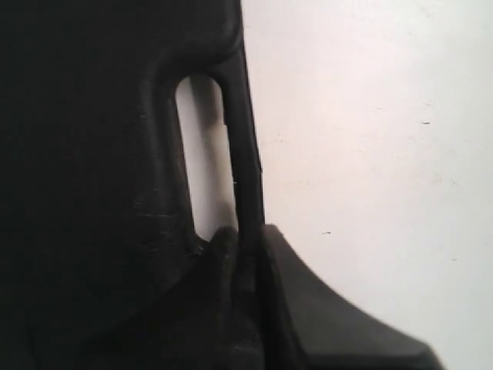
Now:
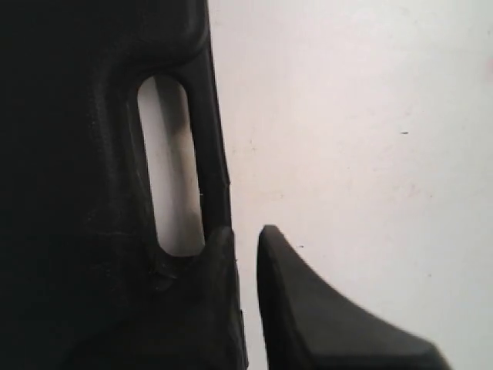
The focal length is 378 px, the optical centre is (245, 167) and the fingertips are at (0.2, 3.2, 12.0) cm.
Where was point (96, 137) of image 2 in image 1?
[144, 130]
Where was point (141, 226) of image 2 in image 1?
[181, 210]
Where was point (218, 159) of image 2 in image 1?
[251, 150]
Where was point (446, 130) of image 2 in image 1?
[465, 120]
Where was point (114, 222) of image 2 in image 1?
[158, 206]
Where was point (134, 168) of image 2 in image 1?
[175, 158]
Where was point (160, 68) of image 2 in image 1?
[199, 68]
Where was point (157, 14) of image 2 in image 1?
[198, 19]
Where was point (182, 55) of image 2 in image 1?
[220, 55]
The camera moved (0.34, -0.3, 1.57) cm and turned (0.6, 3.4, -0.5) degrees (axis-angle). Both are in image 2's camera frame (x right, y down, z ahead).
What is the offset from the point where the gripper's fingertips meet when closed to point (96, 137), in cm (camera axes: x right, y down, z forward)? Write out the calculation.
Same point in image 1: (144, 130)
Lens distortion: small
Corrected for the turn = (144, 130) rotated by (-0.6, -3.4, 0.5) degrees = (120, 132)
Parallax in x = 120 - 96 = 24 px
Pixels from centre = 120 - 245 = -125 px
Depth = (focal length * move right - pixels from centre * move ahead) / parallax = (378 * 0.34 - (-125) * 1.57) / 24 = (128.52 - (-196.25)) / 24 = 324.77 / 24 = 13.5 cm
Right of the camera = (x - centre x) * depth / focal length = (96 - 245) * 13.5 / 378 = -5.3 cm
Down from the camera = (y - centre y) * depth / focal length = (137 - 167) * 13.5 / 378 = -1.1 cm
Offset = (right, down, depth) - fingertips = (-5.3, -1.1, 13.5) - (0.2, 3.2, 12.0) = (-5.5, -4.3, 1.5) cm
Between the fingers? no
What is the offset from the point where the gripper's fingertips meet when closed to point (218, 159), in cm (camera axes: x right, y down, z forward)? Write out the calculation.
Same point in image 1: (251, 150)
Lens distortion: small
Corrected for the turn = (251, 150) rotated by (-0.6, -3.4, 0.5) degrees = (229, 154)
Parallax in x = 229 - 218 = 11 px
Pixels from centre = 229 - 245 = -16 px
Depth = (focal length * move right - pixels from centre * move ahead) / parallax = (378 * 0.34 - (-16) * 1.57) / 11 = (128.52 - (-25.12)) / 11 = 153.64 / 11 = 14.0 cm
Right of the camera = (x - centre x) * depth / focal length = (218 - 245) * 14.0 / 378 = -1.0 cm
Down from the camera = (y - centre y) * depth / focal length = (159 - 167) * 14.0 / 378 = -0.3 cm
Offset = (right, down, depth) - fingertips = (-1.0, -0.3, 14.0) - (0.2, 3.2, 12.0) = (-1.2, -3.5, 2.0) cm
Between the fingers? no
